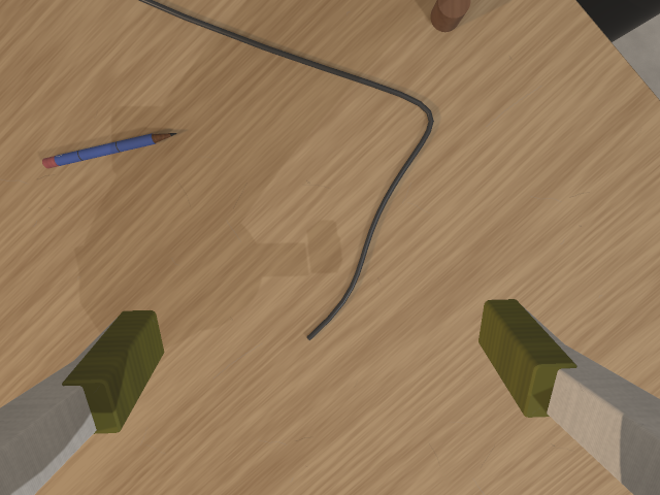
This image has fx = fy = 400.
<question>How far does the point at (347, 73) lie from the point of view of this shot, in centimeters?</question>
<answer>28.9 cm</answer>
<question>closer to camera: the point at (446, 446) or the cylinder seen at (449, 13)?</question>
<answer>the cylinder seen at (449, 13)</answer>
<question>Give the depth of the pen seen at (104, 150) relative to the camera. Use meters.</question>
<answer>0.293 m</answer>
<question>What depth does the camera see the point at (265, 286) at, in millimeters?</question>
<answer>309 mm</answer>
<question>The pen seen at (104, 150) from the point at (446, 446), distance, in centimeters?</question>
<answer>35.1 cm</answer>
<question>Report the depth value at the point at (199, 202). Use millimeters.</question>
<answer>303 mm</answer>
